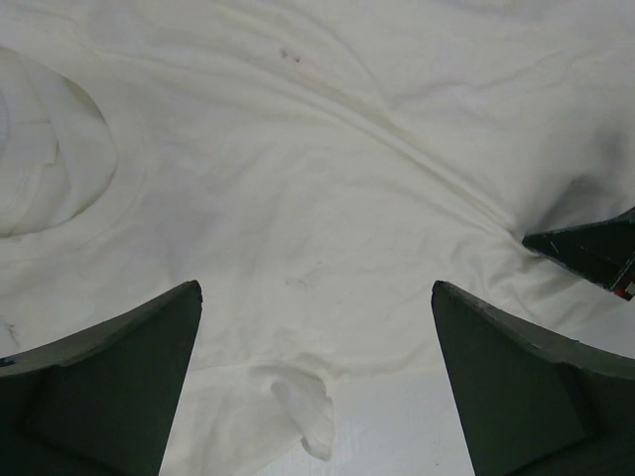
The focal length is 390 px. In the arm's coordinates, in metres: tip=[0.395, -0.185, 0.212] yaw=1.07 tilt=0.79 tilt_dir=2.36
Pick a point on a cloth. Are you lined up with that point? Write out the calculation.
Cloth: at (327, 178)
Going straight down, the gripper lands at: (256, 233)
Error right in the picture ~ 0.063 m
Error up in the picture ~ 0.047 m
Picture right, in the arm's axes = (cos(yaw), sin(yaw)) = (cos(1.07), sin(1.07)) = (0.480, 0.877)
Picture up, in the arm's axes = (-sin(yaw), cos(yaw)) = (-0.877, 0.480)
Move = error right * picture right + error up * picture up = 0.063 * (0.480, 0.877) + 0.047 * (-0.877, 0.480) = (-0.011, 0.078) m
Goal = tip + move = (0.395, -0.185) + (-0.011, 0.078) = (0.384, -0.107) m
Length of the move = sqrt((-0.011)**2 + 0.078**2) = 0.079 m
Lined up (within 0.02 m)? 0.079 >= 0.02, so no
